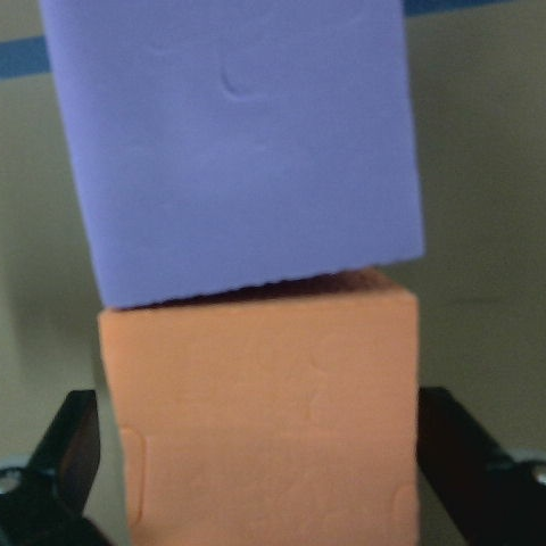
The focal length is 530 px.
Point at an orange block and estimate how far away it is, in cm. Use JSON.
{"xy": [267, 421], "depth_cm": 10.2}
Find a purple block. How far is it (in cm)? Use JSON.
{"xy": [238, 137], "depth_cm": 9.0}
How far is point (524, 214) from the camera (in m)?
0.152
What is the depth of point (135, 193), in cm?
9.3
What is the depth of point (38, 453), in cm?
11.2
